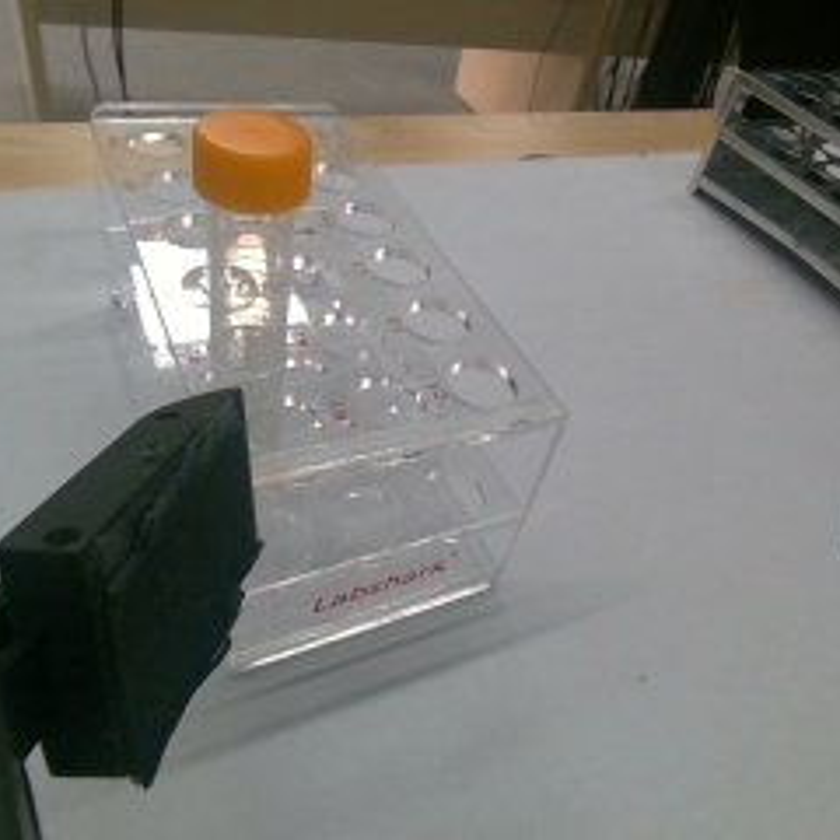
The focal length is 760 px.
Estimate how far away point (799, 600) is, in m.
0.244
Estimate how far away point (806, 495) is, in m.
0.282
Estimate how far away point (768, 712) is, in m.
0.212
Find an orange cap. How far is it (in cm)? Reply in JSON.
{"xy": [250, 145], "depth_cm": 13.1}
